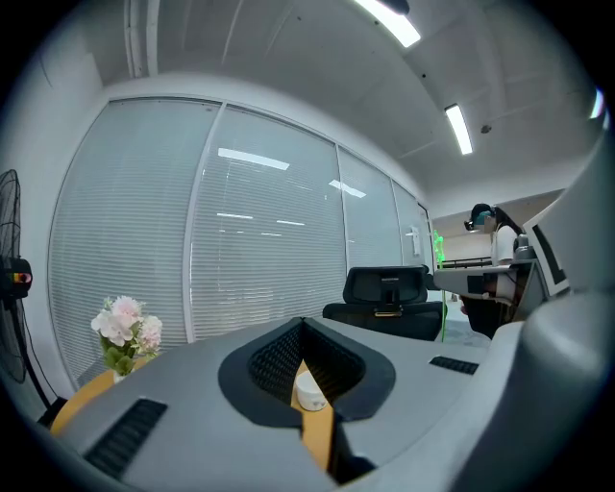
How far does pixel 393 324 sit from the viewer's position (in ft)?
1.48

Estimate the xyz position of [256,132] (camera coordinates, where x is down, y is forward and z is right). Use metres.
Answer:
(-0.877, 0.912, -0.392)

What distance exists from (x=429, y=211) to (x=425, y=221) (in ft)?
1.99

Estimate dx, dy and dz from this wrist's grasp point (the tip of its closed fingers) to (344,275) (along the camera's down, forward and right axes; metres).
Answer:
(0.189, 1.052, 0.300)

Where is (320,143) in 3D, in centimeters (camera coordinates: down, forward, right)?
(-99.4, 123.2, 12.9)

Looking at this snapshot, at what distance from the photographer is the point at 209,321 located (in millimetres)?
649

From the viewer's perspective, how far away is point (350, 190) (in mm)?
1340

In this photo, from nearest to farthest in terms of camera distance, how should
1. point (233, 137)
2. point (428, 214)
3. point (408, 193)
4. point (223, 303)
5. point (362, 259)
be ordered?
point (223, 303), point (233, 137), point (362, 259), point (408, 193), point (428, 214)

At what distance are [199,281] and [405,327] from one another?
0.98m

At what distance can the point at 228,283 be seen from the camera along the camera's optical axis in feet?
2.41

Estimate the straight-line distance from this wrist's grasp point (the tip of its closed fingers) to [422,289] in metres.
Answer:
0.59

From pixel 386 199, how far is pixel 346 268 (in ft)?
4.01

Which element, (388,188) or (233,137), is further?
(388,188)

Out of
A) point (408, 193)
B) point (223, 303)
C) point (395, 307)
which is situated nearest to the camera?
point (395, 307)

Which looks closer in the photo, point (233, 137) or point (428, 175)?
point (233, 137)

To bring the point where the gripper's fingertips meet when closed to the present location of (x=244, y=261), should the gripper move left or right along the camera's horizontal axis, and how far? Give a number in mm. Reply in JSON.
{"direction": "left", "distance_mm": 369}

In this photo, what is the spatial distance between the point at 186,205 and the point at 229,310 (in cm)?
63.7

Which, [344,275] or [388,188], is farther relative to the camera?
[388,188]

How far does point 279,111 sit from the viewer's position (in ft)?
3.34

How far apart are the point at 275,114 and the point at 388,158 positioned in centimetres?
200.4

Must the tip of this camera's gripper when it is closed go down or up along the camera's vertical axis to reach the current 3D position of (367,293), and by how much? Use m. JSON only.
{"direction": "down", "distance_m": 0.128}

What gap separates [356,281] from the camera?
557mm

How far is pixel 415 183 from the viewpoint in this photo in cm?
267.2

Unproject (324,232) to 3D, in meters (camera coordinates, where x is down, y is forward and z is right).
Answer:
(-0.108, 1.110, 0.133)

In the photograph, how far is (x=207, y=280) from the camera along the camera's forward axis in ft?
2.23

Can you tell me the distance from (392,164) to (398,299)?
8.397 ft

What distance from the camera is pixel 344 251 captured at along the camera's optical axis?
1192mm
